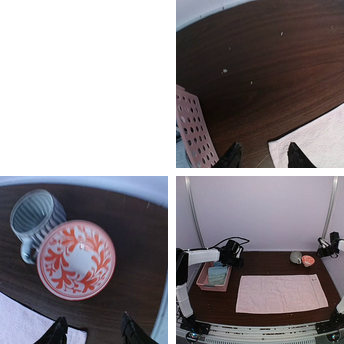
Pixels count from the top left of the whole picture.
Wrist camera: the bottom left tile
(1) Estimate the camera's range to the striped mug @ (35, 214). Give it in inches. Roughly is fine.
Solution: 8
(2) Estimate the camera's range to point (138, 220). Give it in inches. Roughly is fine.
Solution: 9
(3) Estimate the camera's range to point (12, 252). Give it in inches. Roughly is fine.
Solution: 10
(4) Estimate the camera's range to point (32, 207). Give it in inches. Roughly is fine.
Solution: 8
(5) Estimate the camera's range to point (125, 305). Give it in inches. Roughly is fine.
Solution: 8
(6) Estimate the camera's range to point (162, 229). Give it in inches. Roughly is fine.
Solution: 9
